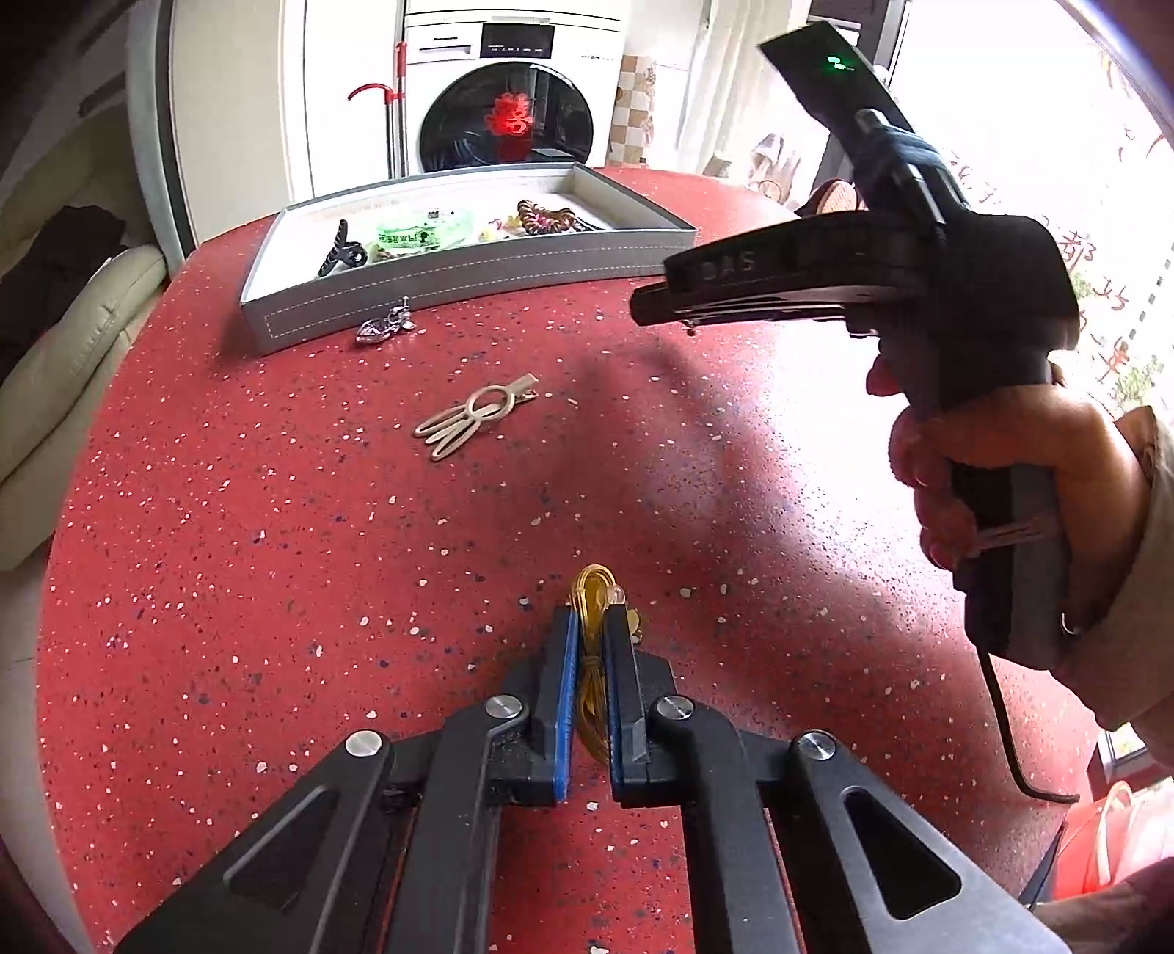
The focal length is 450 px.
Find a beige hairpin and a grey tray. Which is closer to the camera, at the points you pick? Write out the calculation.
Beige hairpin: at (474, 415), depth ≈ 17.8 cm
Grey tray: at (470, 276), depth ≈ 22.8 cm
Comparison: 17.8 < 22.8
Answer: beige hairpin
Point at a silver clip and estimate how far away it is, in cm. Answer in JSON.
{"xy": [386, 325], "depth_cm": 21.2}
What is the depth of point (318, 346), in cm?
20.6
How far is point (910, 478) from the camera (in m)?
0.122
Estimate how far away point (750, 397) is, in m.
0.217
